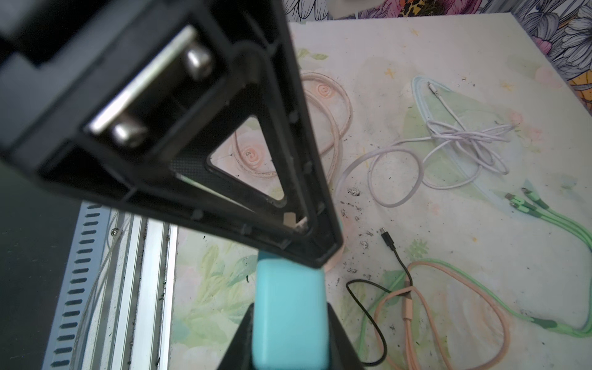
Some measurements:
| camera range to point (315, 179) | 6.8 centimeters |
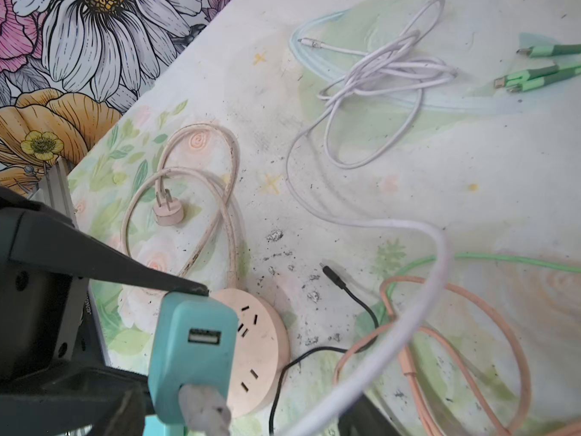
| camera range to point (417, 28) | 33.6 centimeters |
